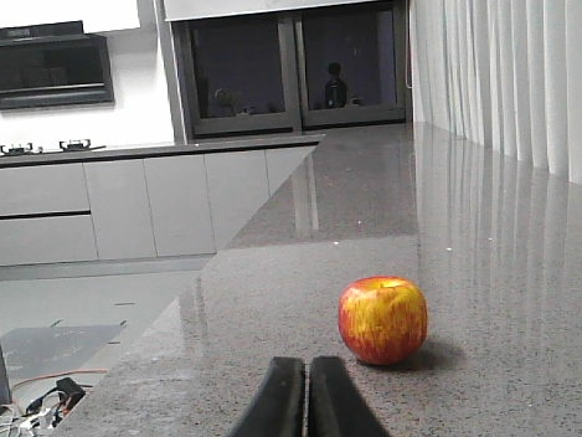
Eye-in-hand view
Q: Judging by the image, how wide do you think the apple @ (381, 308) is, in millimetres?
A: Around 69 mm
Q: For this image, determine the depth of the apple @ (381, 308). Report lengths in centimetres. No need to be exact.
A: Around 47 cm
